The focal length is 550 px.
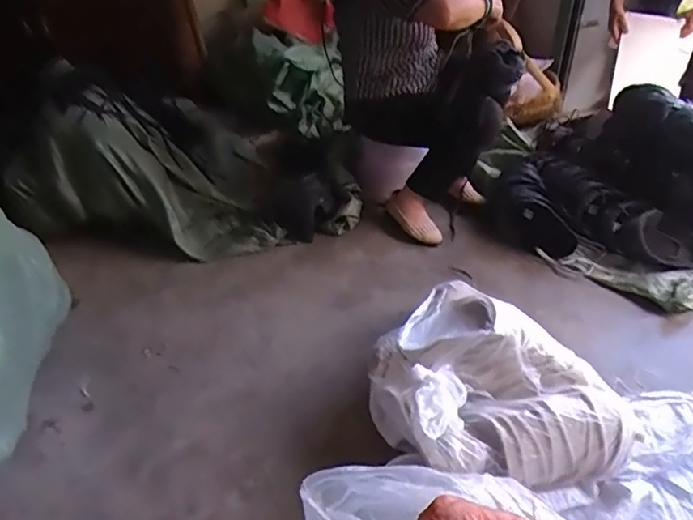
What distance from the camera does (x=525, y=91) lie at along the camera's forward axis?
84.14 inches

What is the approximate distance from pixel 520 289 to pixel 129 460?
1.02m

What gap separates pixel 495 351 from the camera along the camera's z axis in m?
1.03

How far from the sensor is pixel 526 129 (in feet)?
7.33

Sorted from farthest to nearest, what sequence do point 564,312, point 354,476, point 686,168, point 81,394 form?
point 686,168 → point 564,312 → point 81,394 → point 354,476

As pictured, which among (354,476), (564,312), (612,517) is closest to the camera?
(354,476)

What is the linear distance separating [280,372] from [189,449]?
0.914ft

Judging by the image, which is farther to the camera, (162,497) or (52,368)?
(52,368)

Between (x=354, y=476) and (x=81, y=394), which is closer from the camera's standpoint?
(x=354, y=476)

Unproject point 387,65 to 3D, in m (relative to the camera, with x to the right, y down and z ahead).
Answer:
(0.116, -0.553, 1.563)

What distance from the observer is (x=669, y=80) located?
2.33 meters

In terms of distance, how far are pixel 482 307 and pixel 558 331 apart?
1.169 feet

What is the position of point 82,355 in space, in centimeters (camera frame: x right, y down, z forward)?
(-61.8, 22.3, 129.2)

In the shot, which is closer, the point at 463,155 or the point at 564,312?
the point at 564,312

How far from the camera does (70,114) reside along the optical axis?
57.28 inches

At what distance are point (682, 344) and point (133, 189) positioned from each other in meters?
1.50

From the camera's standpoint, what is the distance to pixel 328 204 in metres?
1.69

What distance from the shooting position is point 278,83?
7.017 ft

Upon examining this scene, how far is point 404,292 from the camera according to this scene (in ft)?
4.74

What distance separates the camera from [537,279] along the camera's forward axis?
4.894 ft

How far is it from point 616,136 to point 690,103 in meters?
0.21

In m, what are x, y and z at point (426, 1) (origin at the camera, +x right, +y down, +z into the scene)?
(0.198, -0.641, 1.364)

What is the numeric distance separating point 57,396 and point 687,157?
175.2 centimetres
